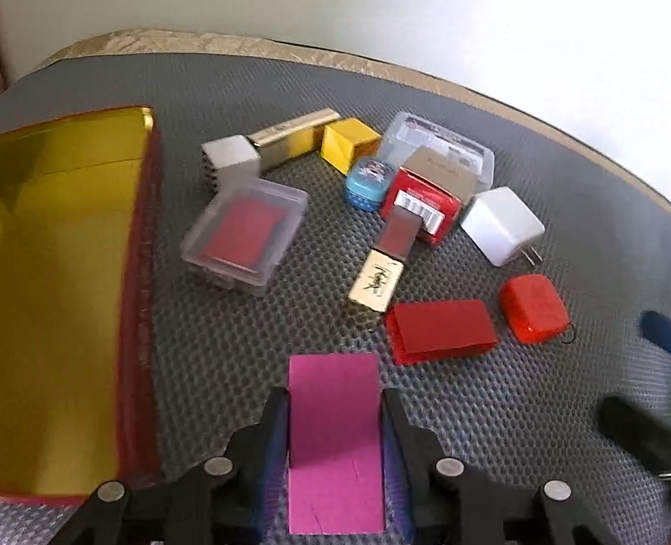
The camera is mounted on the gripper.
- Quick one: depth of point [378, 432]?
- 4.1 inches or so.
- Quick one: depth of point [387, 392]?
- 4.2 inches or so.
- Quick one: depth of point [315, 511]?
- 3.6 inches or so.
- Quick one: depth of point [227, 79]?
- 13.1 inches or so.
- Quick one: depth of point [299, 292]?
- 7.8 inches or so.
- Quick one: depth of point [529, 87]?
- 17.0 inches or so.
